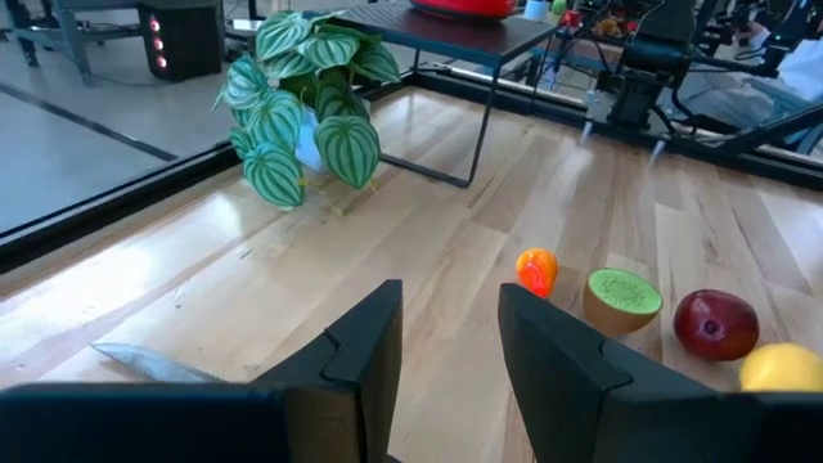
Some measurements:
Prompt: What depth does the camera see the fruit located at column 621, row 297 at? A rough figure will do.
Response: 28 centimeters

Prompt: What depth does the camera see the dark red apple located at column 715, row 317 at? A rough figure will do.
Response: 27 centimeters

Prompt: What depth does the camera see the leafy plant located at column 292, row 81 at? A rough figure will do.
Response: 38 centimeters

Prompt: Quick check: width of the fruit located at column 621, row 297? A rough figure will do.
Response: 5 centimeters

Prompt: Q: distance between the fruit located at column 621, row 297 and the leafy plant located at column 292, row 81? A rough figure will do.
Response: 32 centimeters

